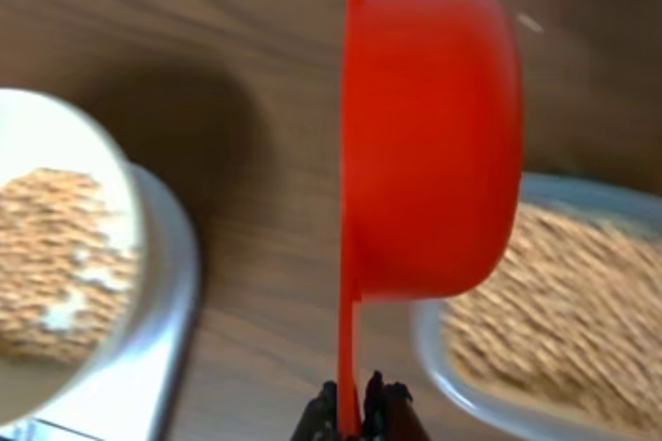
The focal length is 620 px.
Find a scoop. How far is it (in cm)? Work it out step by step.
Position in the image: (432, 120)
Edges: (343, 203), (515, 205)
Apparent size = sqrt((515 - 343)^2 + (205 - 203)^2) = 172 px
True size ≈ 2.7 cm
Distance from the camera = focal length * true size / apparent size = 620 * 2.7 / 172 = 9.7 cm
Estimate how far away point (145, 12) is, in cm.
41.9
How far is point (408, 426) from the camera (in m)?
0.079
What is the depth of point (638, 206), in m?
0.288
